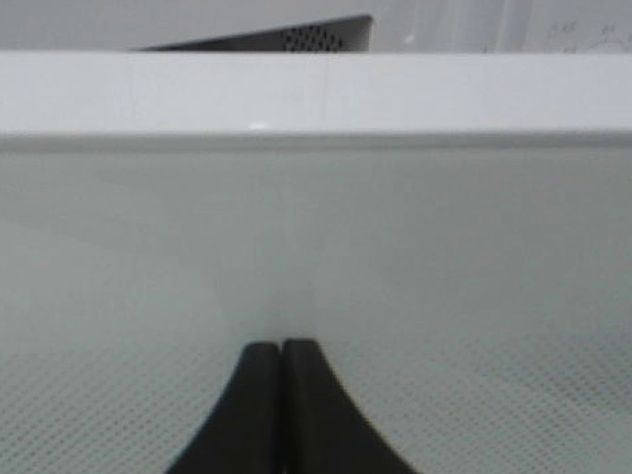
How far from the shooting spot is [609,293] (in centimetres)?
13.1

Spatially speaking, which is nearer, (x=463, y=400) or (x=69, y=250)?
(x=69, y=250)

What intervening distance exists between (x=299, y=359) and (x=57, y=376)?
45mm

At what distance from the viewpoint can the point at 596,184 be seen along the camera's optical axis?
0.119 m

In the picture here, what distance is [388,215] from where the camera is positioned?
0.115m

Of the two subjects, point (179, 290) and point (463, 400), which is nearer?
point (179, 290)

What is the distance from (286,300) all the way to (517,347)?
0.158 ft

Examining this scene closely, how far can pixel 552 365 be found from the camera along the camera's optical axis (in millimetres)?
138

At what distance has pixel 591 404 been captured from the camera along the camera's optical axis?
0.476 ft

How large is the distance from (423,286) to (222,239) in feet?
0.126

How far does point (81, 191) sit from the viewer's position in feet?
0.338

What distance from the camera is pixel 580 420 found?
0.147m

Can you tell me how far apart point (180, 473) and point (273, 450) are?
0.047ft

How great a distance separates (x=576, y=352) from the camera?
13.7 centimetres

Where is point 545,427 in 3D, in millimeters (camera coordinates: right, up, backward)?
(49, -41, -146)

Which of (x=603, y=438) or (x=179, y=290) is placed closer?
(x=179, y=290)

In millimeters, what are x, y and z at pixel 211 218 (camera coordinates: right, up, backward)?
(-17, 3, -109)

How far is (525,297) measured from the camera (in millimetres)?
128

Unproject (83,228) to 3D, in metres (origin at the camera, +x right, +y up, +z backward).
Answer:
(-0.038, 0.001, -0.106)

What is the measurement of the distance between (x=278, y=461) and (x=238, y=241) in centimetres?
3.7
